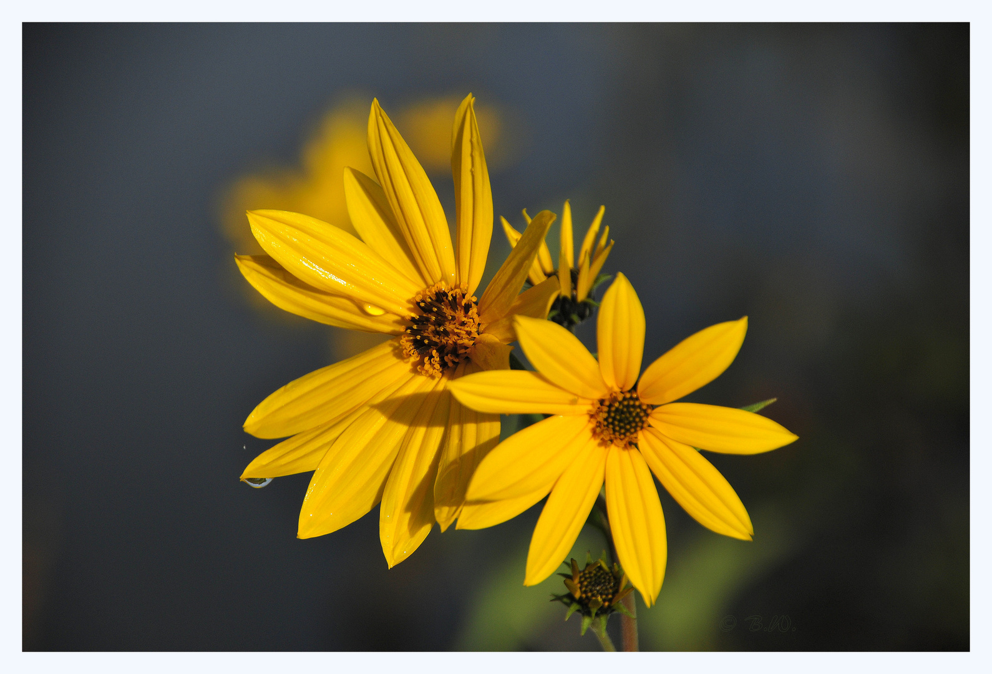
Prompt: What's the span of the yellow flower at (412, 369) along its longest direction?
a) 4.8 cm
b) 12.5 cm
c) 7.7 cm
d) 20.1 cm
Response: c

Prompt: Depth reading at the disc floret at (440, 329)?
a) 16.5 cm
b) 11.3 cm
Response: b

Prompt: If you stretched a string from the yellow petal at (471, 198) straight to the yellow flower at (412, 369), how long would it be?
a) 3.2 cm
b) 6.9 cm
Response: a

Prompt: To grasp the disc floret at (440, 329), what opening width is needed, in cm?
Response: 1.6 cm

